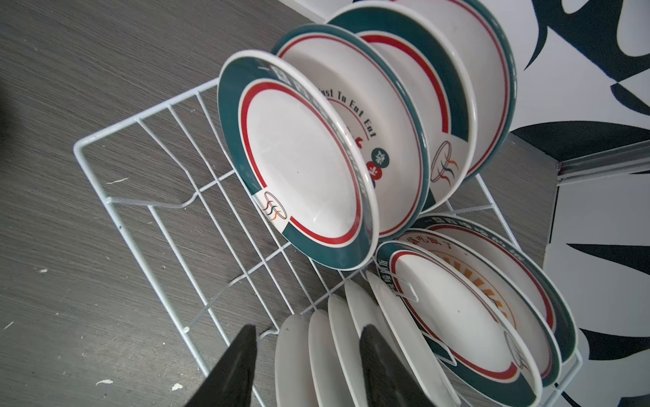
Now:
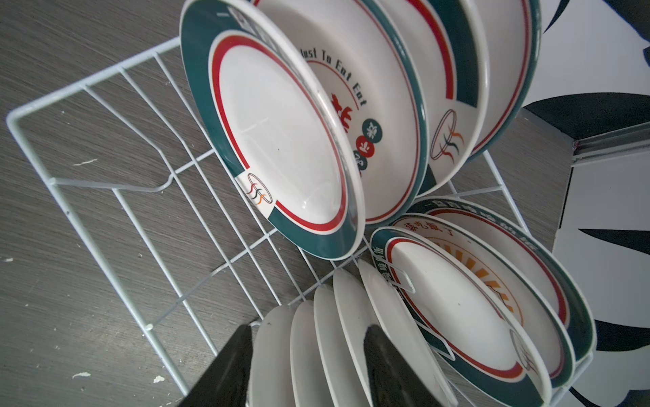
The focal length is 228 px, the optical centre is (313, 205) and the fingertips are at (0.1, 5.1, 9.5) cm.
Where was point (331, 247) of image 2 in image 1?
[349, 258]
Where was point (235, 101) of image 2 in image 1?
[259, 130]
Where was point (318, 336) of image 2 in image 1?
[335, 340]
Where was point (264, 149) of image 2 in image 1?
[280, 170]
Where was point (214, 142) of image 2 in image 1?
[235, 163]
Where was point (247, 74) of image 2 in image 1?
[278, 111]
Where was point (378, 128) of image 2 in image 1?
[385, 155]
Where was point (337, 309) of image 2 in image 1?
[351, 317]
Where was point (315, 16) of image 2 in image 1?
[331, 64]
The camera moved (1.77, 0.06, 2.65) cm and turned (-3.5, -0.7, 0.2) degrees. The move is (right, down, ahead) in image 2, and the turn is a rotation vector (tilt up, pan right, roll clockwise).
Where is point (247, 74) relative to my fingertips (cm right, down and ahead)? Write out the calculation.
Same point in image 1: (278, 111)
Lens distortion: small
Corrected for the turn = (278, 111) rotated by (3.5, 0.7, -0.2) degrees = (280, 95)
Shift in x = 280 - 247 = 33 px
Pixels from centre = 280 - 313 = -33 px
Depth = (focal length * move right - pixels from centre * move ahead) / shift = (228 * 1.77 - (-33) * 2.65) / 33 = (403.56 - (-87.45)) / 33 = 491.01 / 33 = 14.9 cm
Right of the camera ~ -4.3 cm
Down from the camera ~ -8.0 cm
From the fingertips = (right, down, depth) - fingertips = (-4.3, -8.0, 14.9) - (0.1, 5.1, 9.5) = (-4.4, -13.1, 5.4) cm
Between the fingers? no
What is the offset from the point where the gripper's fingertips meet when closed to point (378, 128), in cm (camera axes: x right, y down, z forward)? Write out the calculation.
Same point in image 1: (385, 155)
Lens distortion: small, but non-square pixels can throw off triangulation
Depth ~ 15.9 cm
Right of the camera ~ 4.6 cm
Down from the camera ~ -5.0 cm
From the fingertips = (right, down, depth) - fingertips = (4.6, -5.0, 15.9) - (0.1, 5.1, 9.5) = (4.5, -10.1, 6.4) cm
Between the fingers? no
